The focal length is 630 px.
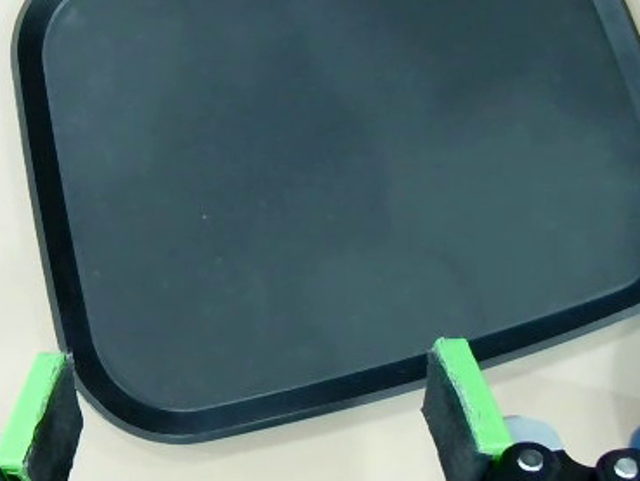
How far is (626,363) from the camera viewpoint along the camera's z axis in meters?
0.317

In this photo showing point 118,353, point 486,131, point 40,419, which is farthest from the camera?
point 486,131

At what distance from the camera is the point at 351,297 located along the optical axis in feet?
1.009

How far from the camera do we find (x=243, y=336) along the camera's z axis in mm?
302

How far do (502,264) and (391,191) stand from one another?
69 mm

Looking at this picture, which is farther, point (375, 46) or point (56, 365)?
point (375, 46)

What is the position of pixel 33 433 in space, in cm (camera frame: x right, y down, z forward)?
(-5.2, 3.7, 10.5)

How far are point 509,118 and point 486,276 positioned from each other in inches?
3.35

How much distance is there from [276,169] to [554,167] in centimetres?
14.9

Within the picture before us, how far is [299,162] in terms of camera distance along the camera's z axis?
0.313m

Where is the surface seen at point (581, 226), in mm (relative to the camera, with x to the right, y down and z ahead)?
(142, -5, 320)

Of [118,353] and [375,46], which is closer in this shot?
[118,353]

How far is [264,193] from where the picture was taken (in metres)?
0.310

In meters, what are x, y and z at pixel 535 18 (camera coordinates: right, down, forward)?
(0.126, -0.124, 0.332)

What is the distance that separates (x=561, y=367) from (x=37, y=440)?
27.8cm

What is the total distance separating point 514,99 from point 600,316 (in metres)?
0.124

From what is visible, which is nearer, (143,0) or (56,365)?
(56,365)

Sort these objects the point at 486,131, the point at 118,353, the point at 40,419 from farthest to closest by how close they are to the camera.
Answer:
1. the point at 486,131
2. the point at 118,353
3. the point at 40,419

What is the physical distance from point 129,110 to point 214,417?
6.36 inches

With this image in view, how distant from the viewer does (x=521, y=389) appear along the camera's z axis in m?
0.312

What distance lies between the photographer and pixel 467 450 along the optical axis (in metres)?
0.111

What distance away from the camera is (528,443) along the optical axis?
4.07 inches

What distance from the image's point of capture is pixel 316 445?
30.2cm
